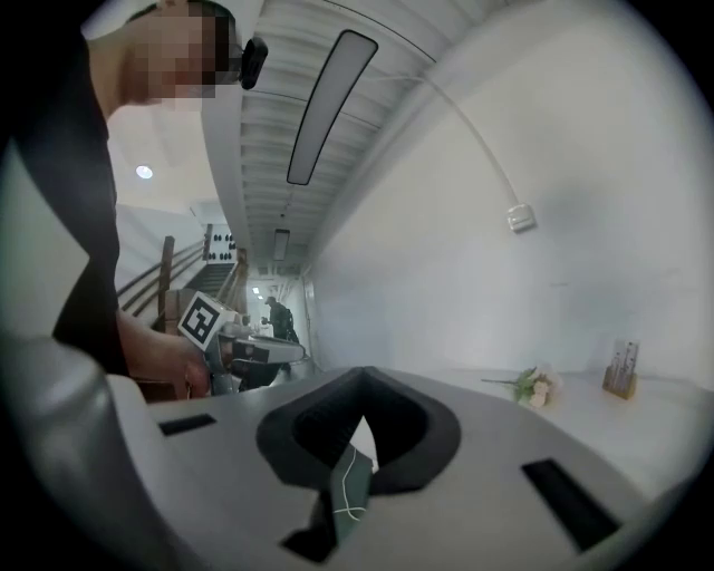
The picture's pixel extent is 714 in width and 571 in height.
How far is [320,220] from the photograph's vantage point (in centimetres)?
274.9

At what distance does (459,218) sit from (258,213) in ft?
8.626

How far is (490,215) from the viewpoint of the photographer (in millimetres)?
583

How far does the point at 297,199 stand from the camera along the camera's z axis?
2.106 metres

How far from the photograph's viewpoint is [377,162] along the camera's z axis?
127.3 centimetres

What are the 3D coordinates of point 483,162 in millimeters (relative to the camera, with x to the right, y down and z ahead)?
(565, -559, 559)

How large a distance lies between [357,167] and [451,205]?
4.268 feet

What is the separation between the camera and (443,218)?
0.792m

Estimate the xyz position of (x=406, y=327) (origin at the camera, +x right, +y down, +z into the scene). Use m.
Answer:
(0.312, 0.277, 1.067)

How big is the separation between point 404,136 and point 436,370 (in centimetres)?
156.4

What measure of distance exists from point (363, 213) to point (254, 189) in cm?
144.1

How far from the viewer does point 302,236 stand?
128.54 inches

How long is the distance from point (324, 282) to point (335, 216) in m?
1.029

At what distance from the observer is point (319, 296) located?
113.20 inches

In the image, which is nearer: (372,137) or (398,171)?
(398,171)

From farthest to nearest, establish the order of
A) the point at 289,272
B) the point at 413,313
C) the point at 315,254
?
1. the point at 289,272
2. the point at 315,254
3. the point at 413,313

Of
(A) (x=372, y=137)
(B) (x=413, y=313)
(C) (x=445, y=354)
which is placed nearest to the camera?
(C) (x=445, y=354)

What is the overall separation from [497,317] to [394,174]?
3.698 feet

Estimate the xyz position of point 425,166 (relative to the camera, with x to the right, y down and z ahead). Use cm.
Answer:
(39.8, -71.0, 84.9)

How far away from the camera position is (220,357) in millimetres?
180

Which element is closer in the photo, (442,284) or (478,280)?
(478,280)

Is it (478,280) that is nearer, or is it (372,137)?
(478,280)

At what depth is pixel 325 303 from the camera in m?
2.602
